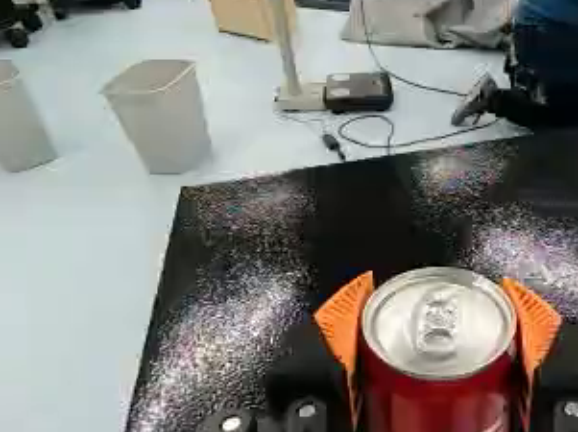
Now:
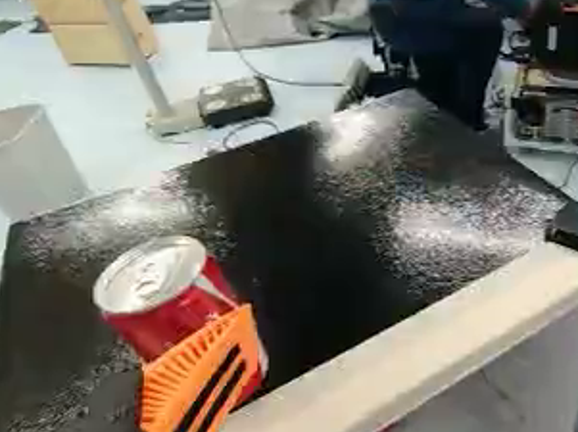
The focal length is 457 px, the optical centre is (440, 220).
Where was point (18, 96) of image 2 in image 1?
[171, 50]
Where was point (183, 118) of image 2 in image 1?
[307, 98]
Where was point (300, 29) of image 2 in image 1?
[428, 34]
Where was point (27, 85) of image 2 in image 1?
[179, 41]
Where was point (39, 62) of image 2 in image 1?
[193, 23]
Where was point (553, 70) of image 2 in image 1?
out of view
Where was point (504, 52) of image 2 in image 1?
out of view
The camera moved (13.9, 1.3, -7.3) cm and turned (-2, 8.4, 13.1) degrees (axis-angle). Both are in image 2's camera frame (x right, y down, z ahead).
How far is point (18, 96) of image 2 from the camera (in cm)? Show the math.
Same point in image 1: (171, 50)
Lens distortion: too large to triangulate
Depth ~ 280.0 cm
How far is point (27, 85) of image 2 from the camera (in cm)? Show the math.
Same point in image 1: (179, 41)
Lens distortion: small
With the camera's turn undone = (179, 41) rotated by (2, -8.4, -13.1) degrees = (35, 82)
Parallax in x = 35 - 27 = 8 px, too small to triangulate
Depth ~ 293.6 cm
